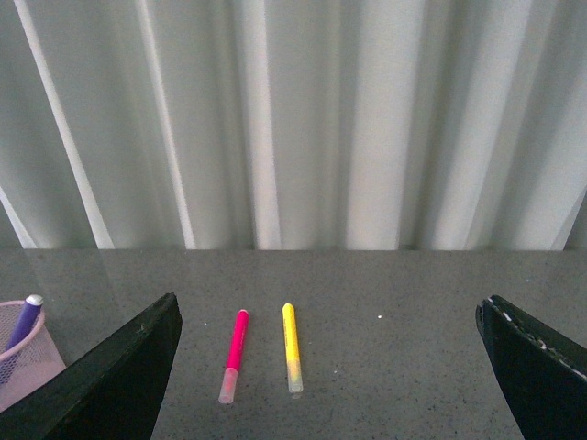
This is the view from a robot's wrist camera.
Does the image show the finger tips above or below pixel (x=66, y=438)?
above
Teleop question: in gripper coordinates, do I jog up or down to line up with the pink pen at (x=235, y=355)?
down
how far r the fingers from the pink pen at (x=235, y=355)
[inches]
14.5 in
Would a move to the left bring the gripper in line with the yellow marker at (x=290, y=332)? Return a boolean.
true
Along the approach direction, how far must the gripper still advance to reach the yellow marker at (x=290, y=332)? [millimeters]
258 mm
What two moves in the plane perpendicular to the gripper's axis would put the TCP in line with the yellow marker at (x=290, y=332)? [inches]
0.5 in left and 11.1 in down
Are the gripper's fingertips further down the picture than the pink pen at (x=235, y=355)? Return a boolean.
false
